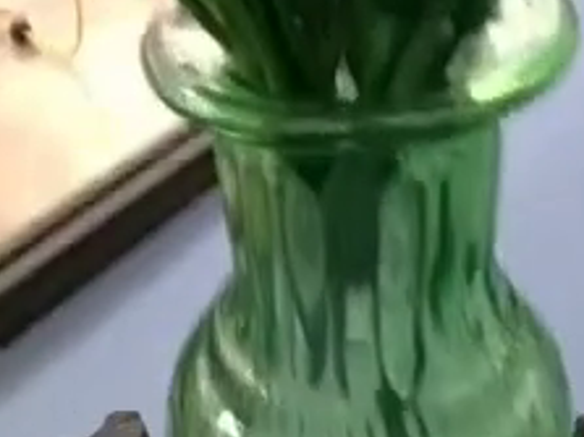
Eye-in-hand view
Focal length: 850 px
How long would a straight line from point [22, 372] to point [257, 239] be?
a) 26.6 cm b) 16.2 cm c) 43.7 cm

b)

Range to point [22, 372]?
a) 24.1 cm b) 13.3 cm

a)

Does the camera see point [140, 85] from a shorter distance than point [375, 228]?
a) No b) Yes

a)

If you stretched a string from point [375, 228] straight to point [548, 111], how long would it be?
a) 77.5 cm b) 25.6 cm c) 44.5 cm

b)

For the log: distance between point [98, 37] and point [344, 286]?
a) 251.7 cm b) 523.5 cm

a)

what is distance of point [257, 239] to the camera
a) 20.9 cm b) 42.4 cm c) 10.3 cm d) 5.1 cm

c)

how far away is point [98, 37] from the camera in this shot
a) 829.0 cm b) 249.9 cm c) 455.1 cm

b)

Is point [548, 111] more in the foreground than point [344, 286]?
a) No b) Yes

a)

